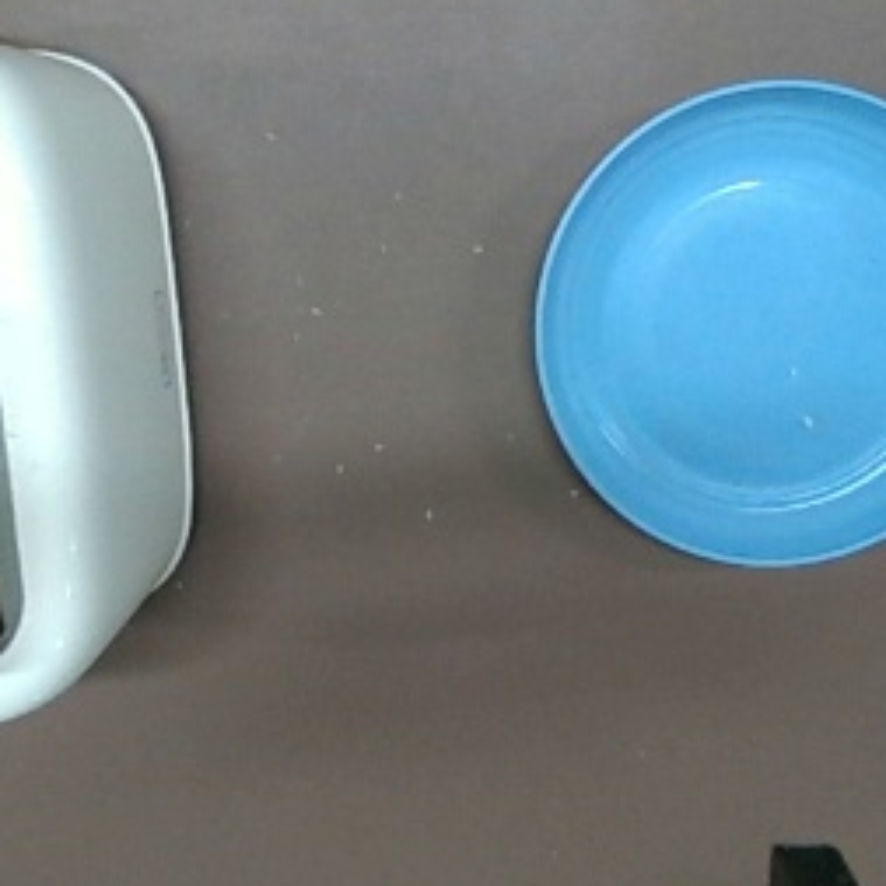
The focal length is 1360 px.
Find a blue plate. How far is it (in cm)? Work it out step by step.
Pixel: (779, 313)
Endpoints: (779, 82), (779, 565)
Apparent span = 565 - 82 = 483 px
True span ≈ 19.8 cm
Distance = focal length · true span / apparent span = 1360 · 19.8 / 483 = 55.8 cm
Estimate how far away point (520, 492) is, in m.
0.58
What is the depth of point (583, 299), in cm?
55.8
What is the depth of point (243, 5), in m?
0.55
